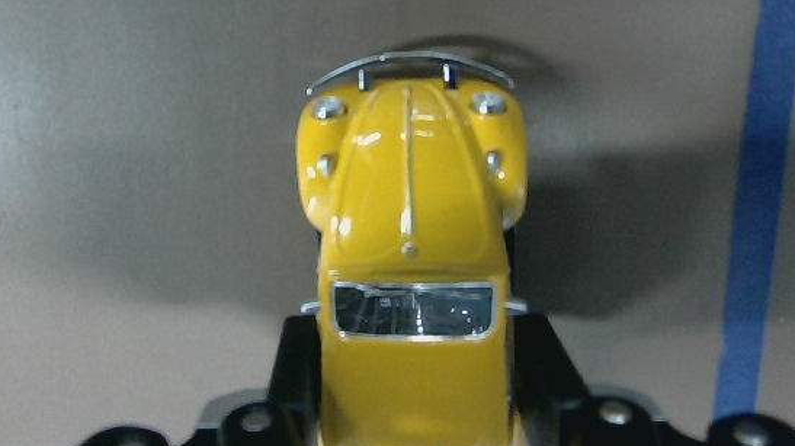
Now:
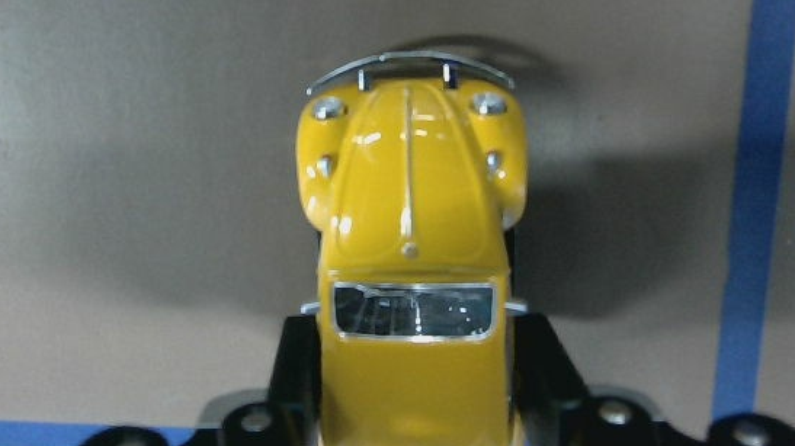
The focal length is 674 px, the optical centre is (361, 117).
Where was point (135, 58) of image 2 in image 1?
[145, 136]
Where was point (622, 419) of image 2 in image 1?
on the gripper
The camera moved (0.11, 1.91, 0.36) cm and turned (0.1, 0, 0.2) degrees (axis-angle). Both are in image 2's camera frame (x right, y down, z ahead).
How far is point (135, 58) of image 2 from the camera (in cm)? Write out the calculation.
Match in image 1: (145, 136)
Lens distortion: small
Corrected for the turn = (145, 136) rotated by (-0.1, 0, -0.2) degrees = (145, 138)
Disparity in y = 138 - 58 = 80 px
Pixels from centre = 138 - 117 = 21 px
Depth = (focal length · move down - pixels from centre · move ahead) / disparity = (674 · 1.91 - 21 · 0.36) / 80 = (1287.34 - 7.56) / 80 = 1279.78 / 80 = 16.0 cm
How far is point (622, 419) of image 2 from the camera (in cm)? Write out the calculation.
Match in image 1: it moves with the camera, so can't triangulate
Estimated depth ≈ 11.0 cm
